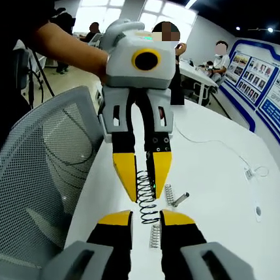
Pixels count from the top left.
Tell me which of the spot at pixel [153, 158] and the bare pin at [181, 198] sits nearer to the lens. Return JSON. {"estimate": "spot at pixel [153, 158]"}
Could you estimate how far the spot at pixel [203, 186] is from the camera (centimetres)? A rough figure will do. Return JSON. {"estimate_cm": 36}
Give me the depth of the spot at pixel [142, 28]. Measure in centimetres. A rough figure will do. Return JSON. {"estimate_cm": 13}
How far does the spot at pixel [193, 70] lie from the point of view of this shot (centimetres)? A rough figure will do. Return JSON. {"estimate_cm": 219}
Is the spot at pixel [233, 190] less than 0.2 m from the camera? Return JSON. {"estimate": false}
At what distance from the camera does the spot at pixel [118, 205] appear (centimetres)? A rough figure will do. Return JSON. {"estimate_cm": 27}
